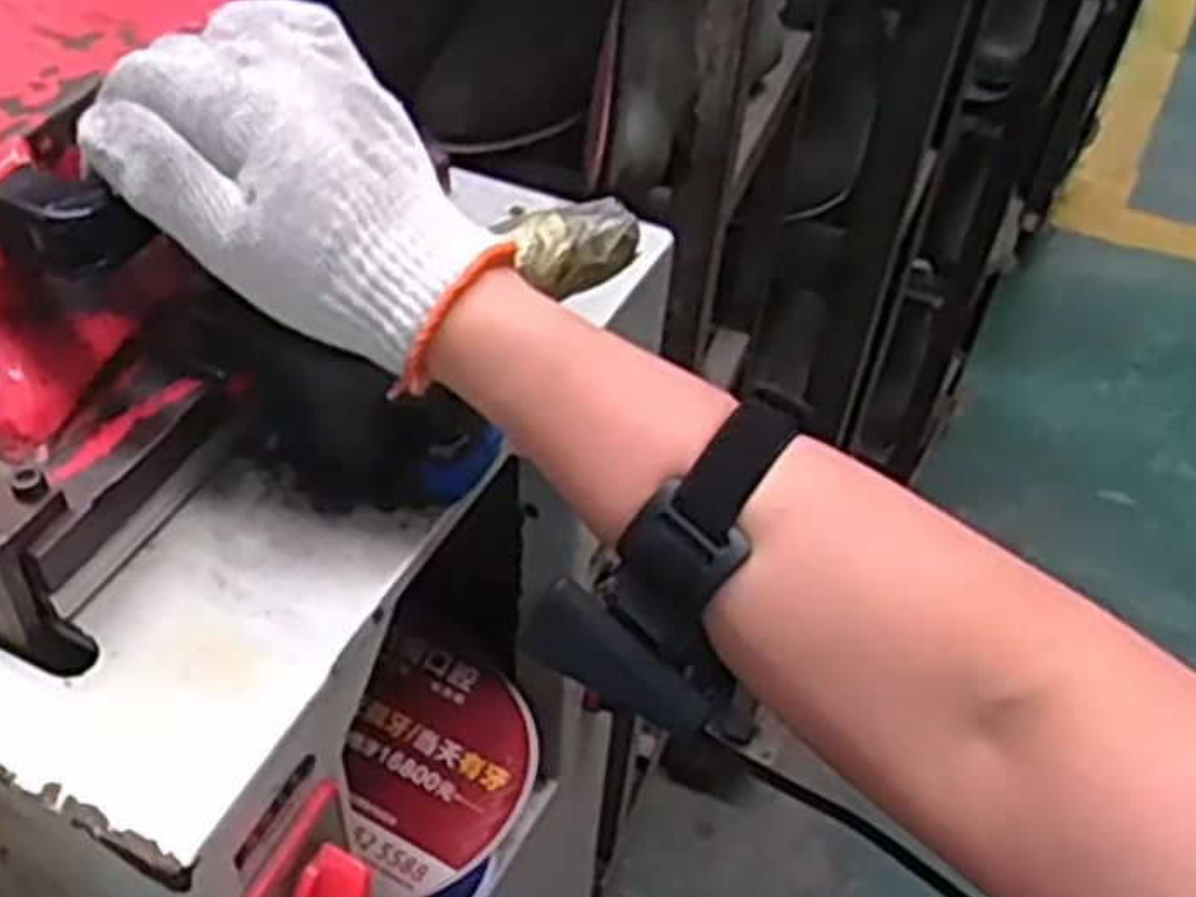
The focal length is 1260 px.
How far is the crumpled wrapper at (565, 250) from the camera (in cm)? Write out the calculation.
Edge pixels: (491, 230), (639, 230)
Real size ≈ 5.9 cm
Apparent size = 639 - 491 = 148 px
Depth = focal length × real size / apparent size = 1260 × 5.9 / 148 = 50.2 cm
